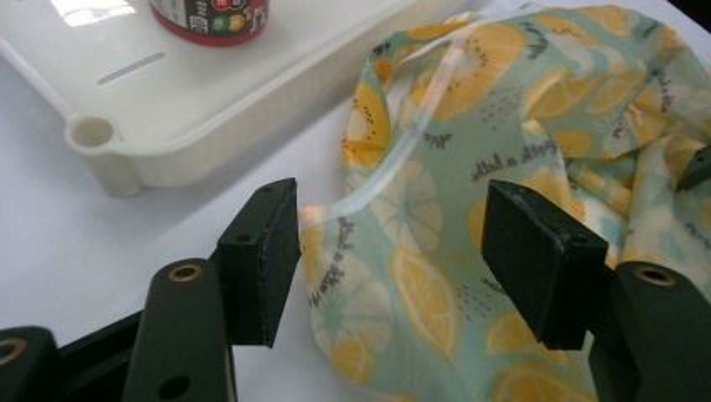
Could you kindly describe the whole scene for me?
Two black gripper jaws are in the foreground, in front of a crumpled pale green fabric item printed with yellow fruit slices and dark lettering. To the upper left is a white plastic tray, with the lower part of a round container with a red base and a dark, colourful label visible at the top edge. Everything rests on a pale, whitish surface.
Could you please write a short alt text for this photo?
A black robot gripper reaches toward a crumpled, fruit-patterned fabric item on a white surface.
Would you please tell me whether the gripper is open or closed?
The gripper is open, with a clear gap between its two black jaws.
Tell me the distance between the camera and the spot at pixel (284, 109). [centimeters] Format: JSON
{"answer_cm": 18.1}
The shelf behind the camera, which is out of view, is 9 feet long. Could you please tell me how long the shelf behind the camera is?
9 feet long.
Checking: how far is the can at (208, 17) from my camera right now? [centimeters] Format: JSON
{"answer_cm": 18.4}
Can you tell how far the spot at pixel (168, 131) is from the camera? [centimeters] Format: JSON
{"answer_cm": 17.5}
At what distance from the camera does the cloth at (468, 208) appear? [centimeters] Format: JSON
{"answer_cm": 14.4}
